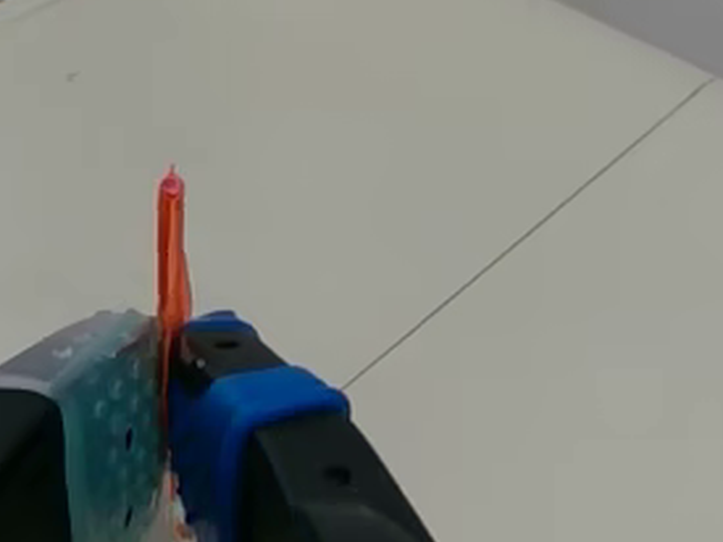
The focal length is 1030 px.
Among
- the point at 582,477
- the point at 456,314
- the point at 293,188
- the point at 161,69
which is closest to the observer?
the point at 582,477

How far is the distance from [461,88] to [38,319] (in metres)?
0.21

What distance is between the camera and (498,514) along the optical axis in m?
0.32

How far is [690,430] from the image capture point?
34.6cm

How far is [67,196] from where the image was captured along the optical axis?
404mm

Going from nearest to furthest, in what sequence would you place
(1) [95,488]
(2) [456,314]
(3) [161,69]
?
(1) [95,488], (2) [456,314], (3) [161,69]

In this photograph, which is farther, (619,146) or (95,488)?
(619,146)

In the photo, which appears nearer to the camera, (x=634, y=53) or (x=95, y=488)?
(x=95, y=488)

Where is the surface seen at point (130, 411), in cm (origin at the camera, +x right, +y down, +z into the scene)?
(-2.7, 1.6, 11.6)

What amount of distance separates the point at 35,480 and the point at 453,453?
25.1 cm

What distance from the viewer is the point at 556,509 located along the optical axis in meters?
0.32

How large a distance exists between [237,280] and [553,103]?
0.17 metres

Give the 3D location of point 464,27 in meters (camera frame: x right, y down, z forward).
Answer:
(0.047, -0.114, 0.499)

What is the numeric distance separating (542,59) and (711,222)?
0.382 ft

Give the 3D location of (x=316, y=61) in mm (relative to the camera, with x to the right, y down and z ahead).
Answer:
(-21, -94, 474)

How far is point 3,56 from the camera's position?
1.510 ft

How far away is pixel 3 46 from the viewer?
0.47m

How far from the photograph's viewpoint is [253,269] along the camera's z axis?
1.256ft

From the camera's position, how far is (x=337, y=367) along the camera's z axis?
35.4 cm

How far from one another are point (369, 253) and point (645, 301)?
0.334 ft

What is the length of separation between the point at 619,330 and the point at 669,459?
5.4 centimetres

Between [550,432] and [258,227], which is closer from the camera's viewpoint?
[550,432]

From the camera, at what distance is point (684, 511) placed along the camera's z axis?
325 mm
